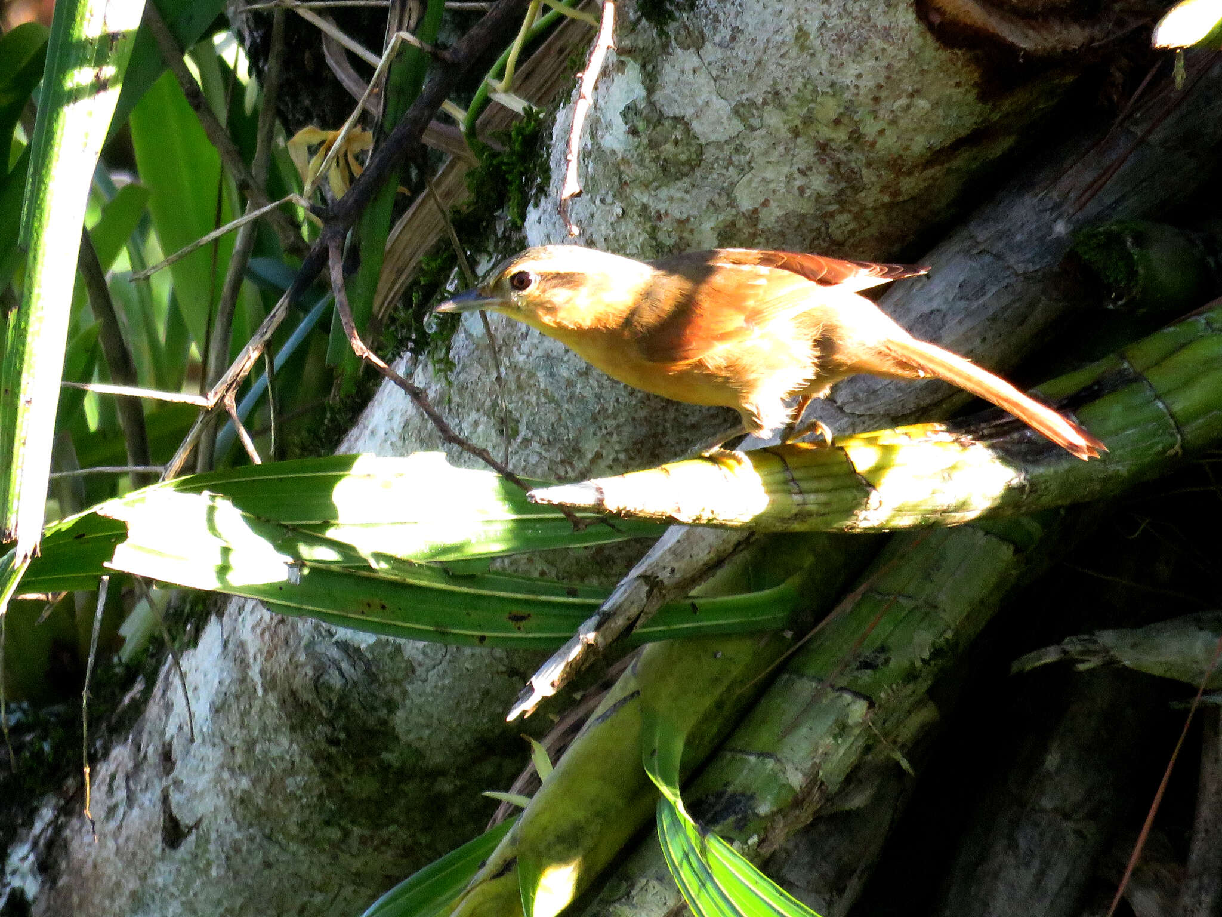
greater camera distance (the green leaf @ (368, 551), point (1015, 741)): point (1015, 741)
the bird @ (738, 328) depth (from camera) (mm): 422
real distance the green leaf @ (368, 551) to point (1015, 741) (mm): 209
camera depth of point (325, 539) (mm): 391
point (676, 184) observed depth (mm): 436
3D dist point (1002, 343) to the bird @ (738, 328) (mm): 74
